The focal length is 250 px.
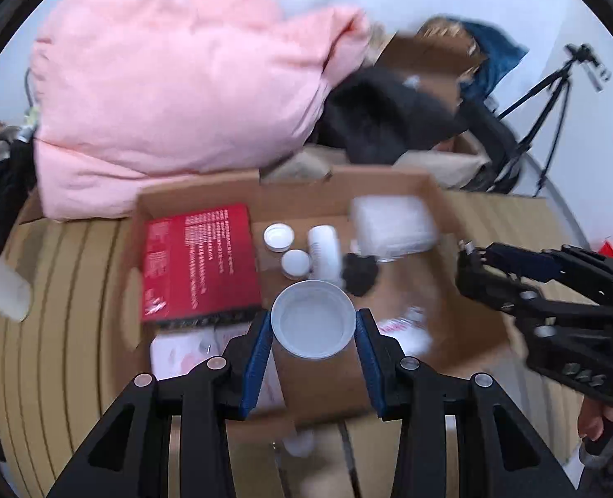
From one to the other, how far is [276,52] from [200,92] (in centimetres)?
9.0

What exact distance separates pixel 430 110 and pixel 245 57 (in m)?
0.230

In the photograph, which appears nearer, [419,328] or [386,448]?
[386,448]

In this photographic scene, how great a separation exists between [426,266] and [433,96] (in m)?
0.228

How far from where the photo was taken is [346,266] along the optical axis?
0.216 metres

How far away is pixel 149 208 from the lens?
0.653ft

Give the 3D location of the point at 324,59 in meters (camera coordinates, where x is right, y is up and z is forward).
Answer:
(0.020, 0.224, 0.240)

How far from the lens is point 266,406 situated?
0.522 feet

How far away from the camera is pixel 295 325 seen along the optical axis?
0.115 m

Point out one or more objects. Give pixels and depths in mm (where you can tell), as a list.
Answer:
- red carton (201, 262): 192 mm
- round white plastic lid (313, 319)
- open cardboard box (434, 202): 241 mm

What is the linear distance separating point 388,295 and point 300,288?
5.47 inches

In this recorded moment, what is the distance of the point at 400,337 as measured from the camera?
0.699ft

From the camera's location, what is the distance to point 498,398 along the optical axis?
49 mm

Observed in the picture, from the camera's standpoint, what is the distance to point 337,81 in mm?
275

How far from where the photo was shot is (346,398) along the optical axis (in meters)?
0.181

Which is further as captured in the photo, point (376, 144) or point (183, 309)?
point (376, 144)

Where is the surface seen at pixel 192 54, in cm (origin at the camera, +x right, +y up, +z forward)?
(-9.8, 16.7, 15.4)

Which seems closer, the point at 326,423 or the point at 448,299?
the point at 326,423
